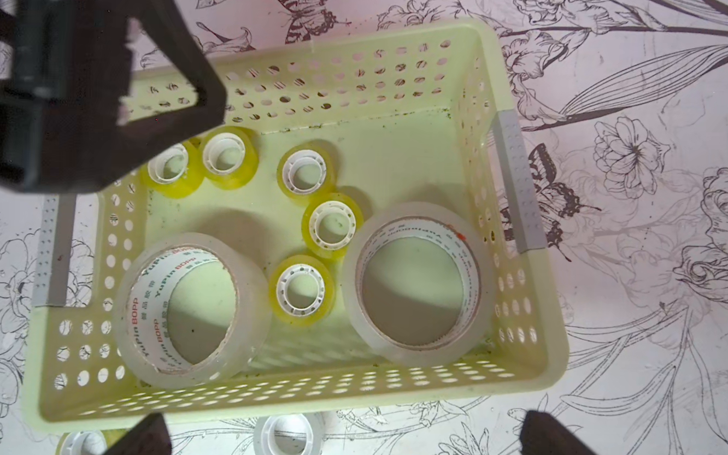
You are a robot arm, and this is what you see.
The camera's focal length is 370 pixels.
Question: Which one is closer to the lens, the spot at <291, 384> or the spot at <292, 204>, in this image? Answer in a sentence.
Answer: The spot at <291, 384> is nearer.

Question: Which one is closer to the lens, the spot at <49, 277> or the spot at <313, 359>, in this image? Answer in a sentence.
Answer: The spot at <49, 277> is nearer.

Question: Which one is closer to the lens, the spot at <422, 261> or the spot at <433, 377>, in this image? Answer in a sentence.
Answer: The spot at <433, 377> is nearer.

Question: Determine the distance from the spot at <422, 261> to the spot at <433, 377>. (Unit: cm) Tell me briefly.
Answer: Best guess: 9.3cm.

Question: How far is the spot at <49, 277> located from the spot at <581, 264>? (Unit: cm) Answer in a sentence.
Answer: It's about 35.7cm.

